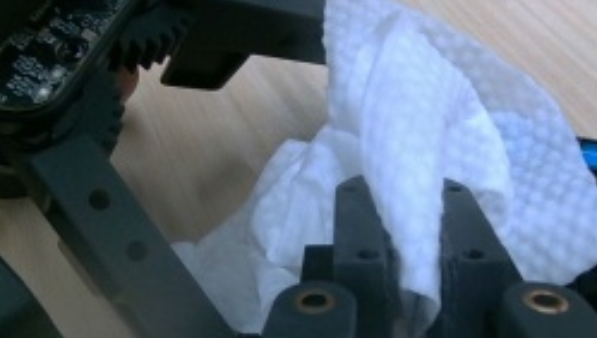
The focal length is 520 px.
sensor-to-point (300, 75) distance ... 0.18 m.
sensor-to-point (63, 269) distance ... 0.16 m.
sensor-to-point (463, 15) distance ... 0.18 m.
sensor-to-point (267, 224) distance ... 0.09 m.
sensor-to-point (142, 214) distance ... 0.09 m.
